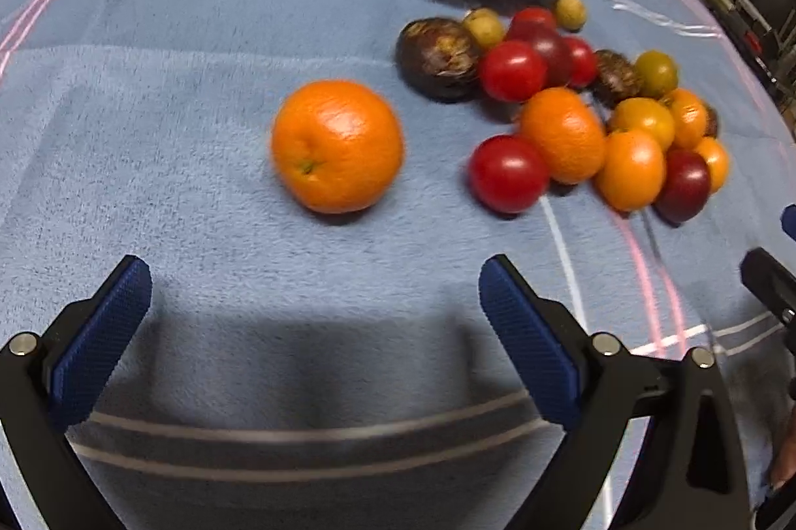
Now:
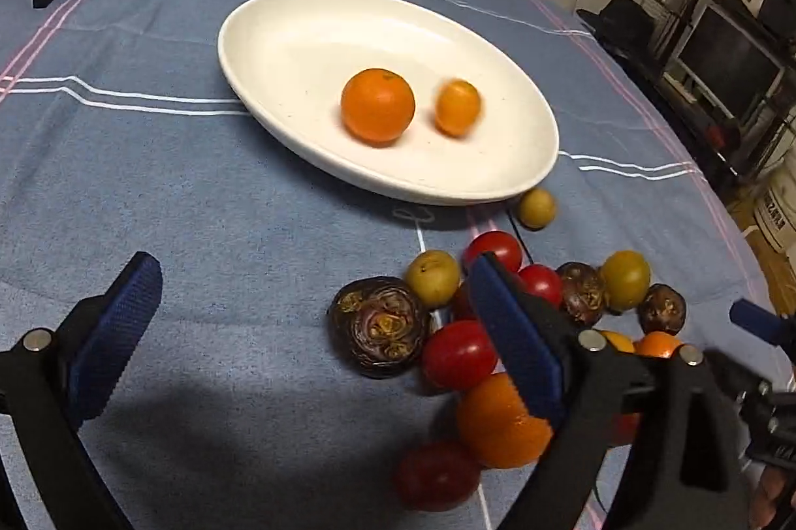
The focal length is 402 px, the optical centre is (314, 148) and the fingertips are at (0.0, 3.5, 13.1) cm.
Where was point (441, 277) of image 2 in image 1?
[488, 23]
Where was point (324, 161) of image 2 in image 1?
out of view
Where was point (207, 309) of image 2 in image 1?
[293, 50]
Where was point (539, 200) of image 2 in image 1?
[570, 2]
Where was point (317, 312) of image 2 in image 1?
[386, 50]
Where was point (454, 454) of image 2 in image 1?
[520, 139]
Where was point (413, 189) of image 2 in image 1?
out of view
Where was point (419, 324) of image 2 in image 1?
[474, 48]
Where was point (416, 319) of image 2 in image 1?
[472, 44]
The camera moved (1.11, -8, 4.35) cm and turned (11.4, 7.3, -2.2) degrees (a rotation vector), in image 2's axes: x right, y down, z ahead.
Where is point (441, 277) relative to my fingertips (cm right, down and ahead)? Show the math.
Match in image 1: (488, 23)
Lens distortion: too large to triangulate
Depth ~ 16.7 cm
Right of the camera ~ 5.7 cm
Down from the camera ~ 5.7 cm
Offset = (right, down, depth) - fingertips = (5.7, 5.7, 16.7) - (0.0, 3.5, 13.1) = (5.7, 2.2, 3.6) cm
If I closed now, would that point be between the fingertips? no
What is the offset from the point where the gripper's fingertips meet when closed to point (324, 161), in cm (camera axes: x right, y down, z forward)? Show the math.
Match in image 1: out of view, so can't triangulate
Depth ~ 19.3 cm
Right of the camera = (x - centre x) * depth / focal length = (324 - 314) * 19.3 / 402 = 0.5 cm
Down from the camera = (y - centre y) * depth / focal length = (161 - 148) * 19.3 / 402 = 0.6 cm
Offset = (right, down, depth) - fingertips = (0.5, 0.6, 19.3) - (0.0, 3.5, 13.1) = (0.5, -2.9, 6.2) cm
If I closed now, would that point be between the fingertips? no
